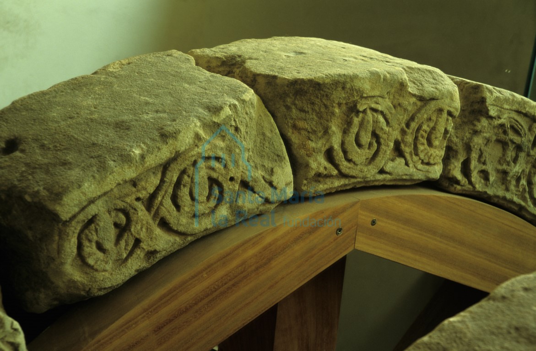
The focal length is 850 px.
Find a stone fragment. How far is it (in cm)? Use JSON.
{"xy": [344, 109], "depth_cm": 112.2}
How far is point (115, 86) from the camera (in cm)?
106.7
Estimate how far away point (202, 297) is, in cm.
103.1
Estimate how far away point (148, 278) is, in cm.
99.4
